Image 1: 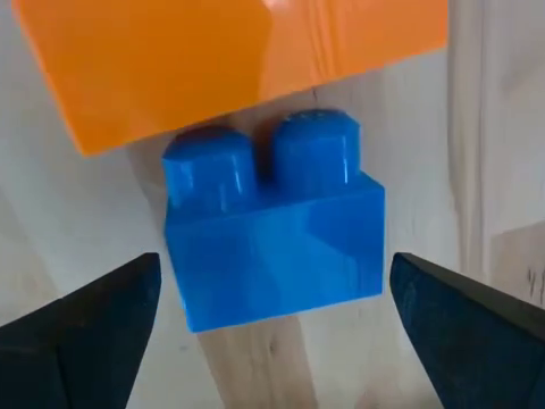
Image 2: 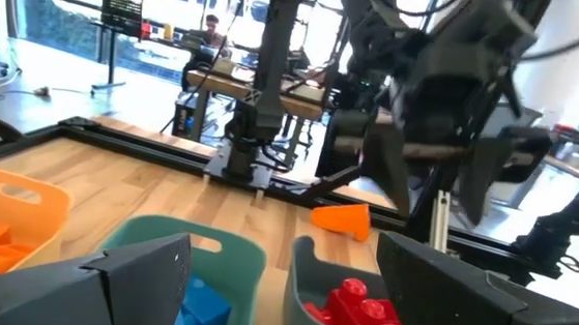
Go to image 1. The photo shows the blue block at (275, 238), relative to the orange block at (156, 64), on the right.
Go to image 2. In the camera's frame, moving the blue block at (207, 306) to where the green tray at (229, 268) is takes 2 centimetres to the right, 3 centimetres up and 3 centimetres forward.
